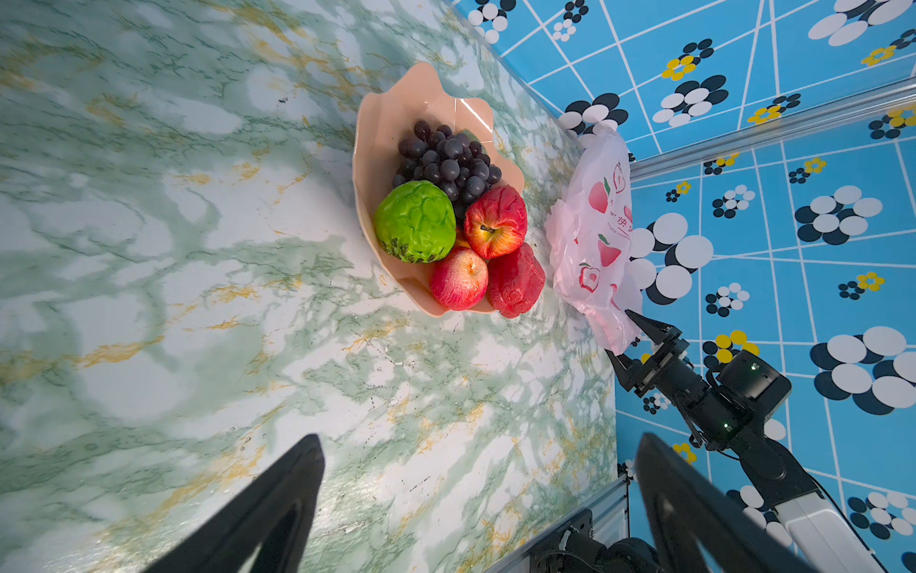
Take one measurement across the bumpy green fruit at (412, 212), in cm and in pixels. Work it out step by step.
Real size ≈ 6.8 cm
Edges: (406, 183), (423, 263)
Apparent size = √((423 − 406)² + (263 − 183)²) = 82 px
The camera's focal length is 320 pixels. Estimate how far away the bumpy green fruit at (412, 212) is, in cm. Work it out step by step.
Distance from the camera = focal length × real size ÷ apparent size = 320 × 6.8 ÷ 82 = 26.5 cm
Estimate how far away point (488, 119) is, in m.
0.403
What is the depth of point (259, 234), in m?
0.262
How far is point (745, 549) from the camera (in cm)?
5.9
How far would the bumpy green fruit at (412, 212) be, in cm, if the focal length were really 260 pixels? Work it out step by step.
Distance from the camera = focal length × real size ÷ apparent size = 260 × 6.8 ÷ 82 = 21.6 cm
